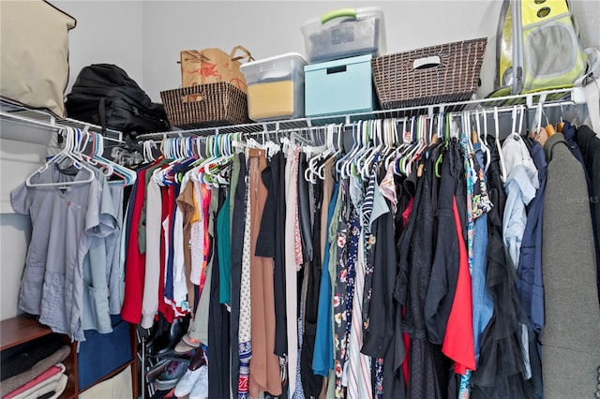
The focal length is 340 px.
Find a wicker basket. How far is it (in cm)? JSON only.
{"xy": [428, 74], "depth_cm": 108.3}
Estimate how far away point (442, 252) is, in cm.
91.1
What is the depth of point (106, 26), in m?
1.75
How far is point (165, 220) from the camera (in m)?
1.26
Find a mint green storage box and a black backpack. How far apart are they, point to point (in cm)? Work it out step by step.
Mint green storage box: pixel (339, 86), depth ≈ 119.0 cm
Black backpack: pixel (113, 101), depth ≈ 140.9 cm
Offset in the image plane ≈ 91.4 cm
Depth offset = 140.9 − 119.0 = 21.9 cm
Total distance = √(offset in the image plane² + depth offset²) = √(91.4² + 21.9²) = 94.0 cm
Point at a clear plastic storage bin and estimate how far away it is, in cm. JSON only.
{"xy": [345, 34], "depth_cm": 119.4}
